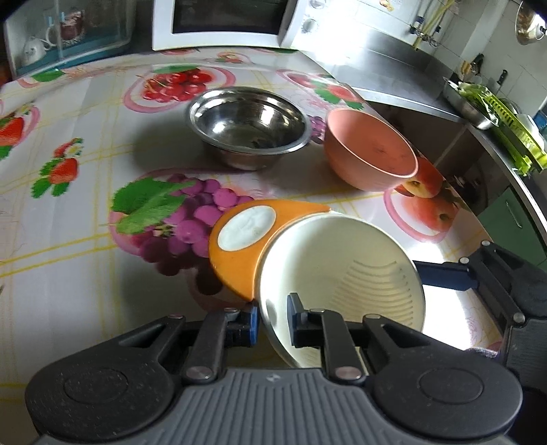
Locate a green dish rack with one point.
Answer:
[505, 119]

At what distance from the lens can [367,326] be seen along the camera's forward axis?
87 mm

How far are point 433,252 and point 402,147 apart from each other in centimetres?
13.5

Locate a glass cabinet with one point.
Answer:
(68, 30)

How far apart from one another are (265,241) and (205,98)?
0.195 meters

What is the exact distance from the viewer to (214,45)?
1.566 feet

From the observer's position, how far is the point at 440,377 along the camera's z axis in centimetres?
4.9

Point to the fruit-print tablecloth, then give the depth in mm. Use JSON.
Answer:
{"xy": [68, 223], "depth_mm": 181}

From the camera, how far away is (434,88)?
32.81 inches

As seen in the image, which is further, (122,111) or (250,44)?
(250,44)

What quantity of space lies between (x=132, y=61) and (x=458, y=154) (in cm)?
133.3

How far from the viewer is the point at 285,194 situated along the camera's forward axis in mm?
252

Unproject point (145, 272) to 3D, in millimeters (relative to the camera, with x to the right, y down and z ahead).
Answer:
(-99, 27, 180)

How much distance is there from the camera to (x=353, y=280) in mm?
170

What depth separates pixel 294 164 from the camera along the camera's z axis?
0.917 feet

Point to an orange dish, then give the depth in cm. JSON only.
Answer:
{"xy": [370, 154], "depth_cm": 30.5}

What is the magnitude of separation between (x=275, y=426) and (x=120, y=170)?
263 millimetres

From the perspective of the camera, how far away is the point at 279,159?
10.90 inches

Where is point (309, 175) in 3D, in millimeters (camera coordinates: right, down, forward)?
(41, -68, 276)

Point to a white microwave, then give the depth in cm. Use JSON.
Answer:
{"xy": [222, 20], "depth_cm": 40.9}

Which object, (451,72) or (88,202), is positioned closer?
(88,202)

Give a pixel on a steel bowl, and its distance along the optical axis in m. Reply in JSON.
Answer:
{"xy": [249, 126], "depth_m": 0.283}
